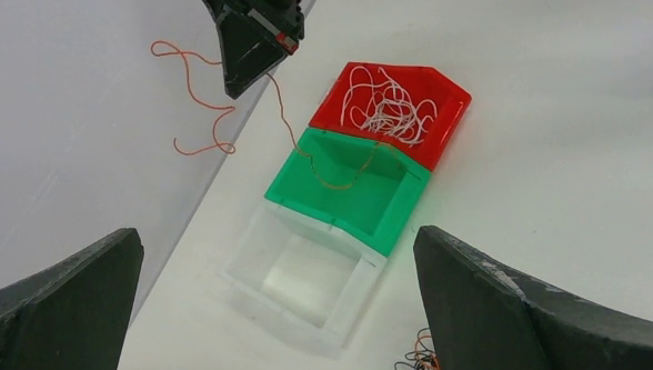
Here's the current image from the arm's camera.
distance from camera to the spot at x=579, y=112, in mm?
588 mm

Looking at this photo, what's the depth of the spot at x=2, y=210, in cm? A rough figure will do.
60 cm

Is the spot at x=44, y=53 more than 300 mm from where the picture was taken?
yes

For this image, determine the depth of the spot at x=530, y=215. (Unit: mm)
551 mm

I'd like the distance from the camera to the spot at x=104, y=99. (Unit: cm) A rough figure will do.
69 cm

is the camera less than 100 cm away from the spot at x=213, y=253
yes

